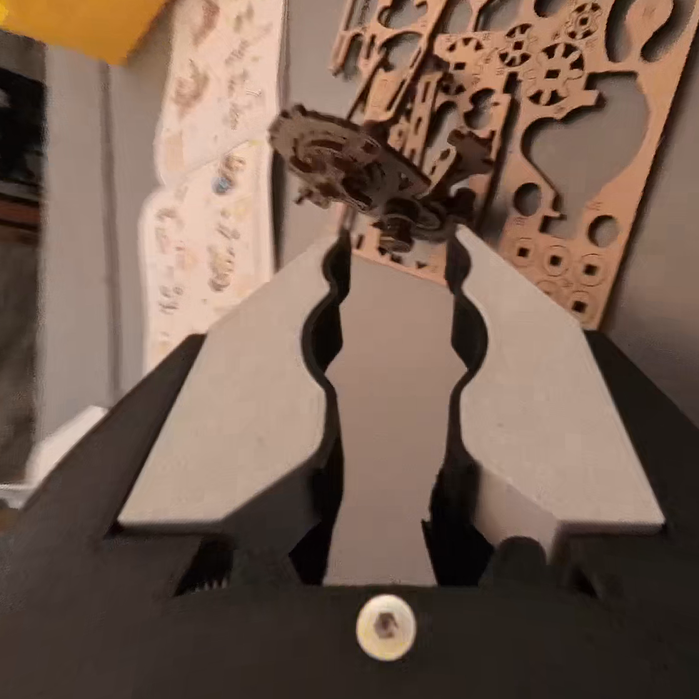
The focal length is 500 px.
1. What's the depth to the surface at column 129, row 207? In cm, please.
About 41.5 cm from the camera.
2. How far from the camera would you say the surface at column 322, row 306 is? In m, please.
The camera is 0.102 m from the surface at column 322, row 306.
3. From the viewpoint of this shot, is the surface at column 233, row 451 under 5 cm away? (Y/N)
N
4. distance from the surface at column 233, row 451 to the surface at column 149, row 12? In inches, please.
Estimated: 18.4 in.
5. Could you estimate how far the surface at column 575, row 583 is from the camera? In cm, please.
Roughly 6.4 cm from the viewpoint.
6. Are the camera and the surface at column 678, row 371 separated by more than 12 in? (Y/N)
N
